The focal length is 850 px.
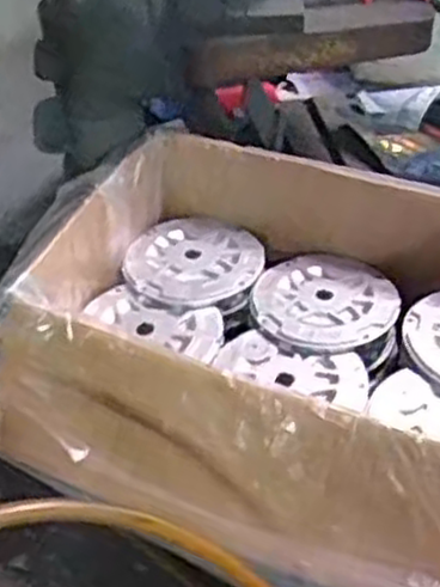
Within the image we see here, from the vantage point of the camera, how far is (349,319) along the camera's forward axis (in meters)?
0.772

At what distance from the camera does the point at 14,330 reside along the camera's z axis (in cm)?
69.3

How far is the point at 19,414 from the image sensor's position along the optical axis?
0.701 m

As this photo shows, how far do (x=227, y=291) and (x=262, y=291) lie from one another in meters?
0.033

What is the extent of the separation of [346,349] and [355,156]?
1.113ft

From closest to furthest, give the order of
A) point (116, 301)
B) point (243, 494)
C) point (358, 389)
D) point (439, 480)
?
point (439, 480) → point (243, 494) → point (358, 389) → point (116, 301)

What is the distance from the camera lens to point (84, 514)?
0.456 meters

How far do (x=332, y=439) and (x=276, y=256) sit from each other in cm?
31.4

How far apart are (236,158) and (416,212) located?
0.183m

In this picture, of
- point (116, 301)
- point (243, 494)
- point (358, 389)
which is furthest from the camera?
point (116, 301)

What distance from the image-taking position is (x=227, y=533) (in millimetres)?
634

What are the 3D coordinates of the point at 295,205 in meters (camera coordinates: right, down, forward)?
(0.074, -0.086, 0.822)

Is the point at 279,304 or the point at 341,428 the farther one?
the point at 279,304

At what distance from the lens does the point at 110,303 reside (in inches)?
32.13

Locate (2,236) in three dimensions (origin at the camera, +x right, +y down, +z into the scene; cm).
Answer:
(-27.8, -7.4, 109.7)

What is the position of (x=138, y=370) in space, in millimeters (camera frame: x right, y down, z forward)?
(-62, 57, 658)

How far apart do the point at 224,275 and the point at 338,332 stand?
4.92 inches

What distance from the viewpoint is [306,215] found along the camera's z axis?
0.824 meters

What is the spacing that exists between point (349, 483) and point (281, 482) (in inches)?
1.95

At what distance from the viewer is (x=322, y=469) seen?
0.603 metres

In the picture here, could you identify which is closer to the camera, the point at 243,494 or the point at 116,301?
the point at 243,494

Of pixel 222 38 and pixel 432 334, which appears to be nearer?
pixel 432 334

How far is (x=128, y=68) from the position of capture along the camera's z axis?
0.910 meters
